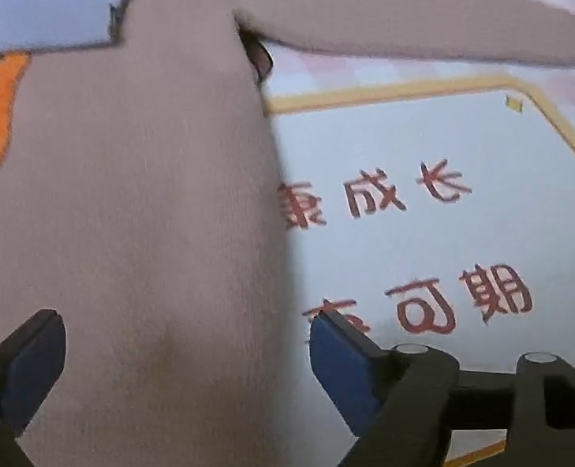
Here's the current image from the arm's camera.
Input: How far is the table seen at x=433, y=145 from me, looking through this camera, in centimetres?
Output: 29.0 cm or so.
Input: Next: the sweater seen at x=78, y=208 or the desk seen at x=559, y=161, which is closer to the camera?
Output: The sweater is closer to the camera.
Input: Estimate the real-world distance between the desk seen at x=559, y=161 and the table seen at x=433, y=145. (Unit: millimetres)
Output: Approximately 73 mm.
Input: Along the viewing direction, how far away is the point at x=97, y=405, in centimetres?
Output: Somewhere near 18.1 cm.
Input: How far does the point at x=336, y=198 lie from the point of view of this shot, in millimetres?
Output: Close to 260 mm.
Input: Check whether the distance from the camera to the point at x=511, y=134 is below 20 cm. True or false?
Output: false
